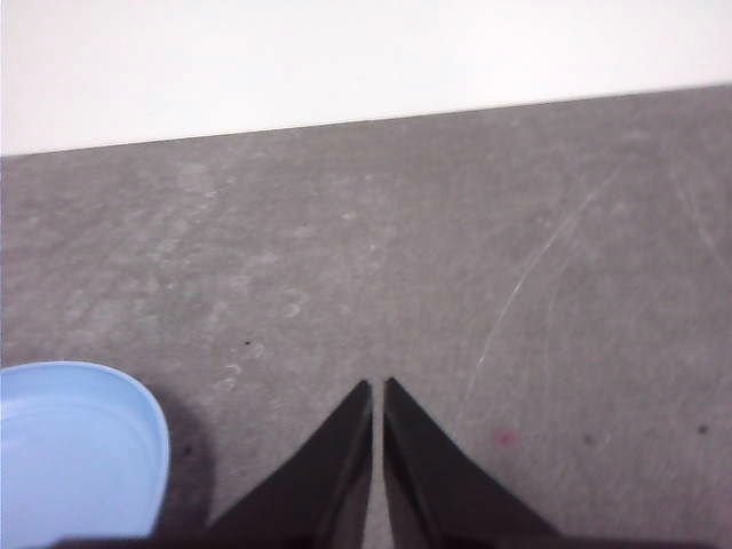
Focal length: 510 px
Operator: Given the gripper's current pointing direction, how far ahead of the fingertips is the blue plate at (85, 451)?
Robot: Approx. 115 millimetres
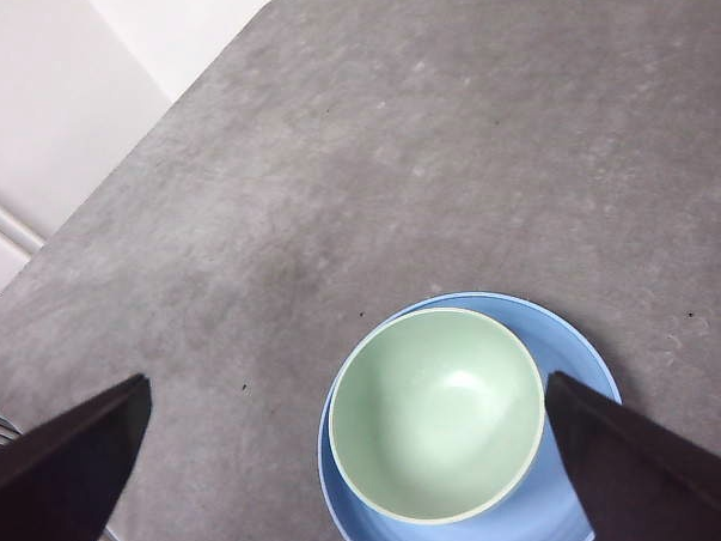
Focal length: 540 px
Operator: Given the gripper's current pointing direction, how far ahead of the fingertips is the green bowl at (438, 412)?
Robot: Approx. 214 millimetres
